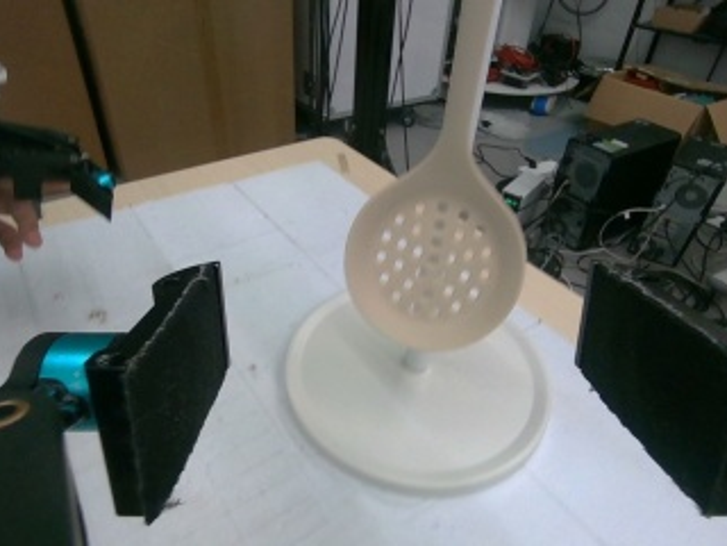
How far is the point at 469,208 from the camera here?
0.278 metres

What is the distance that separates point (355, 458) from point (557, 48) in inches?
130.04

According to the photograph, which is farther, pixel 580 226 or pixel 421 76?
pixel 421 76

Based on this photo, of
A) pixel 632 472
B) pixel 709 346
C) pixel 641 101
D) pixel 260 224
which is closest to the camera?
pixel 709 346

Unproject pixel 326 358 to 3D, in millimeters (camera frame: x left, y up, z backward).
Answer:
(30, -68, -395)

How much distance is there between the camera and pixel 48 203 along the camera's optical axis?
1.987 feet

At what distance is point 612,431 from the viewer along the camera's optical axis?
1.205ft

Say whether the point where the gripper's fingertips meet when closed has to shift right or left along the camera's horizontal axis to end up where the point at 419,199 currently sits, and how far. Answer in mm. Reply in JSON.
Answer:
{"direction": "right", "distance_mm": 25}

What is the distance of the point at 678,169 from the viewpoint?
150.3 centimetres

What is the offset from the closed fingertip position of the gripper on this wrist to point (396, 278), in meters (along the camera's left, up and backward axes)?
(-0.013, 0.003, -0.184)

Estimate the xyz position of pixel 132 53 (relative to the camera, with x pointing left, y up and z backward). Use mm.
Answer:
(757, 720, -1593)

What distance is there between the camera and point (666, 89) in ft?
8.008

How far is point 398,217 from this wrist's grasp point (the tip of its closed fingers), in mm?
180

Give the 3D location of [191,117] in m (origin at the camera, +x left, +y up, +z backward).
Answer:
(0.640, 0.581, -1.822)

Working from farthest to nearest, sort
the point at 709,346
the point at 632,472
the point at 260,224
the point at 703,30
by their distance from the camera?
the point at 703,30 → the point at 260,224 → the point at 632,472 → the point at 709,346

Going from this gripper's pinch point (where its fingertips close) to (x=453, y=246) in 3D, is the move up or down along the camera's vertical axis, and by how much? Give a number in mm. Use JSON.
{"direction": "up", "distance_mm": 21}

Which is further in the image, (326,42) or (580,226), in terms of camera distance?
(326,42)

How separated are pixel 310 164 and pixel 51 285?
1.166ft

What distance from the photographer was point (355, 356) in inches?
15.67

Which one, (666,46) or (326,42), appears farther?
(666,46)

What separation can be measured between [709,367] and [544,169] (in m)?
2.221

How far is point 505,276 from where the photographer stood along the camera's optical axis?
0.924 feet

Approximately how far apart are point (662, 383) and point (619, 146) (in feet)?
5.528

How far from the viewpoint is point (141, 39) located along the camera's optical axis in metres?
1.587

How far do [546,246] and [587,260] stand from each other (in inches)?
5.52

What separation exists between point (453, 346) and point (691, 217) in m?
1.593

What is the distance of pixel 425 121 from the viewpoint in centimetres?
272.9
